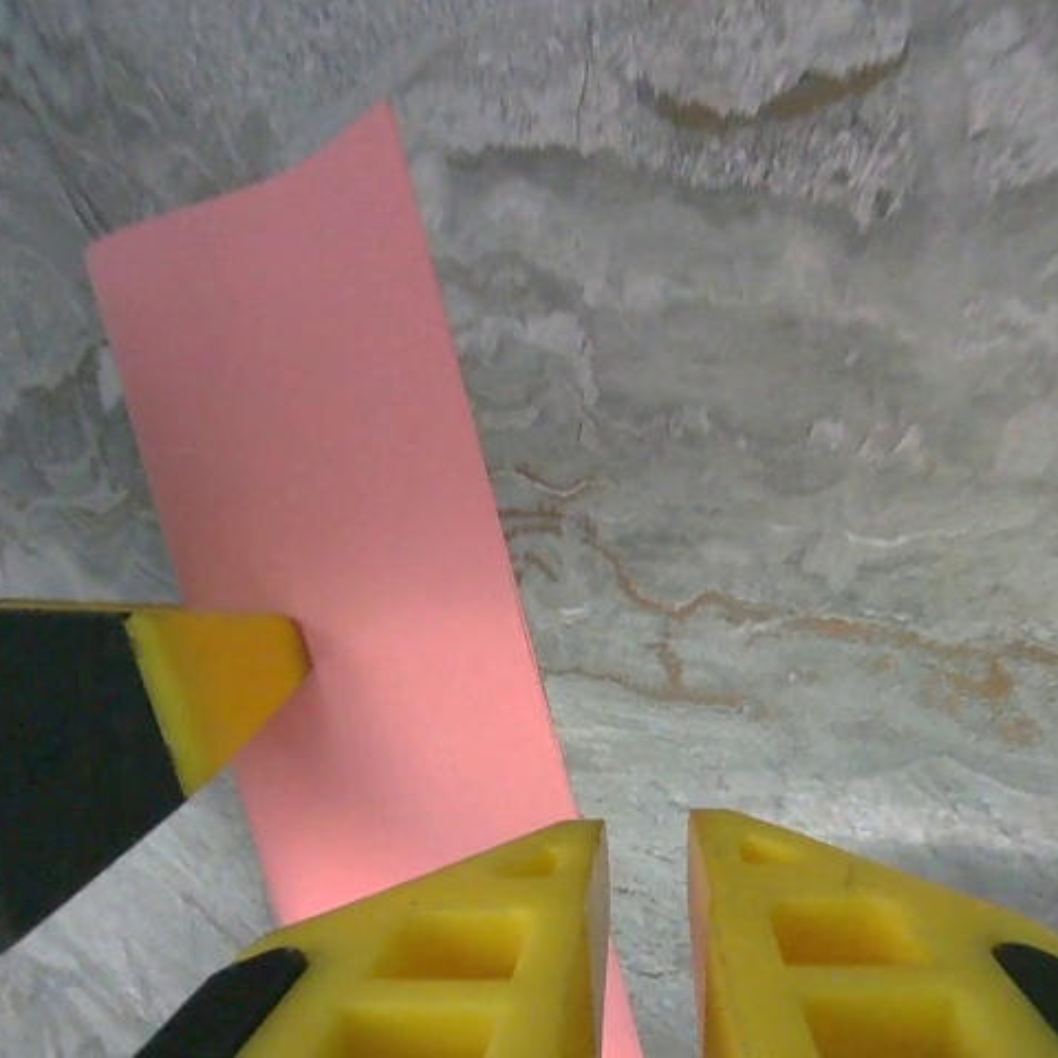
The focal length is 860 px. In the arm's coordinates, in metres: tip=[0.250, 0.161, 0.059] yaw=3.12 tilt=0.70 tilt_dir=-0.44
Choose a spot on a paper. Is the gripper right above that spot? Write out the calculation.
Paper: pixel (272, 309)
Where the gripper would land: (830, 721)
Gap right in the image ~ -0.129 m
Gap up in the image ~ 0.066 m
Image right, in the arm's axes = (cos(yaw), sin(yaw)) = (cos(3.12), sin(3.12)) = (-1.000, 0.022)
Image up, in the arm's axes = (-sin(yaw), cos(yaw)) = (-0.022, -1.000)
Move = gap right * image right + gap up * image up = -0.129 * (-1.000, 0.022) + 0.066 * (-0.022, -1.000) = (0.128, -0.069) m
Goal = tip + move = (0.250, 0.161) + (0.128, -0.069) = (0.378, 0.092) m
Distance to move = sqrt(0.128**2 + (-0.069)**2) = 0.145 m
Lined up (within 0.02 m)? 0.145 >= 0.02, so no
